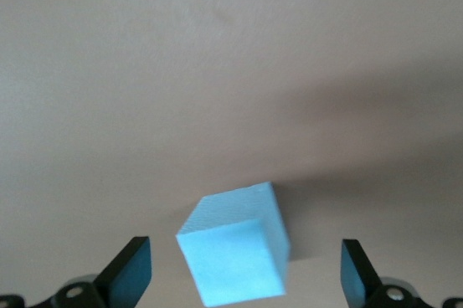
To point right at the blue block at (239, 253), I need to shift 0.3 inches left and 1.0 inches down.
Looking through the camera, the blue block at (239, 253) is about 8.2 inches away.
